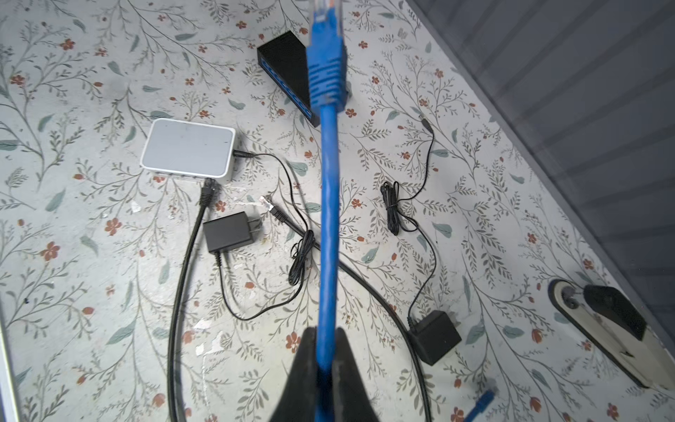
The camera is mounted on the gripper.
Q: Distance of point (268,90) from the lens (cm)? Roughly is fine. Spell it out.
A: thirty-seven centimetres
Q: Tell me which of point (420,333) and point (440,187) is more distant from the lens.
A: point (440,187)
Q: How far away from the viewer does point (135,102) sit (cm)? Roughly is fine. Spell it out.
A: thirty-three centimetres
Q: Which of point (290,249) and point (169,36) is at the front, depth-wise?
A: point (290,249)
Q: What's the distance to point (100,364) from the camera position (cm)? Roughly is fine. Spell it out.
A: twenty-four centimetres
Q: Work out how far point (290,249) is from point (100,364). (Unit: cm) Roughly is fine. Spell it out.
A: twenty-two centimetres
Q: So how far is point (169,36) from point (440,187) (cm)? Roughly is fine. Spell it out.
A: forty-eight centimetres
